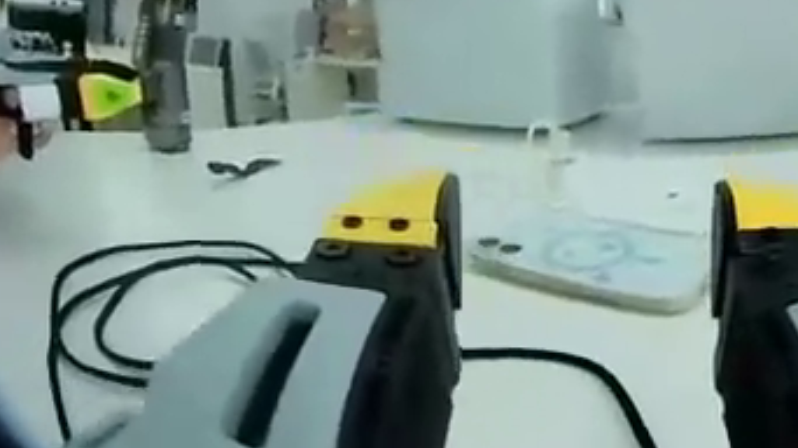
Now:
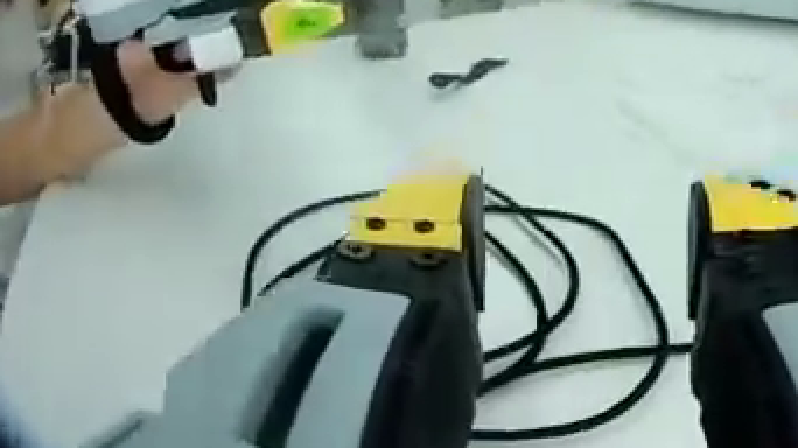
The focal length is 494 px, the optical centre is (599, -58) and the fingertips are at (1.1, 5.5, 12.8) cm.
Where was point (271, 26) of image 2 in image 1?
[86, 93]
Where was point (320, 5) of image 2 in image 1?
[125, 84]
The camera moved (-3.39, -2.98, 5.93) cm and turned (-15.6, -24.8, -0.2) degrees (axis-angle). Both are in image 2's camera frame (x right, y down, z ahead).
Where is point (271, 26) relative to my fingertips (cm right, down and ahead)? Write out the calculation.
Same point in image 1: (86, 93)
Lens distortion: too large to triangulate
Depth by eye ≈ 23.2 cm
Right of the camera ≈ -18.6 cm
Down from the camera ≈ 4.8 cm
From the fingertips = (right, down, depth) - fingertips = (-18.6, 4.8, 23.2) - (1.1, 5.5, 12.8) = (-19.7, -0.7, 10.4) cm
Is that point where the fingertips would close? no
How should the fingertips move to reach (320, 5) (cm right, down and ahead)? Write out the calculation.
Same point in image 1: (125, 84)
Lens distortion: too large to triangulate
Depth by eye ≈ 25.3 cm
Right of the camera ≈ -16.2 cm
Down from the camera ≈ 3.7 cm
From the fingertips = (right, down, depth) - fingertips = (-16.2, 3.7, 25.3) - (1.1, 5.5, 12.8) = (-17.3, -1.8, 12.5) cm
Is that point where the fingertips would close? no
